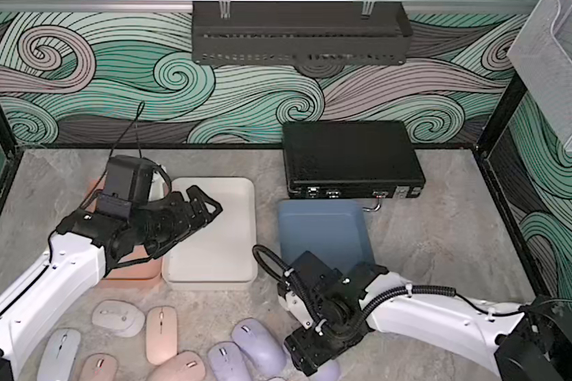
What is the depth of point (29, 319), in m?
0.480
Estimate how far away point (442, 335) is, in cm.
53.8
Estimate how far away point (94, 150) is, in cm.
124.1
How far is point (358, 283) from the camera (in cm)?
64.0
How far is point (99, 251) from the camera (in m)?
0.580
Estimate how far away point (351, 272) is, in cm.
66.6
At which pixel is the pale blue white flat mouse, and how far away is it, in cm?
(53, 371), 87.0 cm
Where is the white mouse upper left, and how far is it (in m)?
(125, 318), 0.915 m
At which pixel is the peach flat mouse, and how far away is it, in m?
(161, 321), 0.919 m
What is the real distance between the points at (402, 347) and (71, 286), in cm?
63.9
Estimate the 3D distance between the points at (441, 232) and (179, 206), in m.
0.635
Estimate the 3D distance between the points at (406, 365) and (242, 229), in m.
0.417
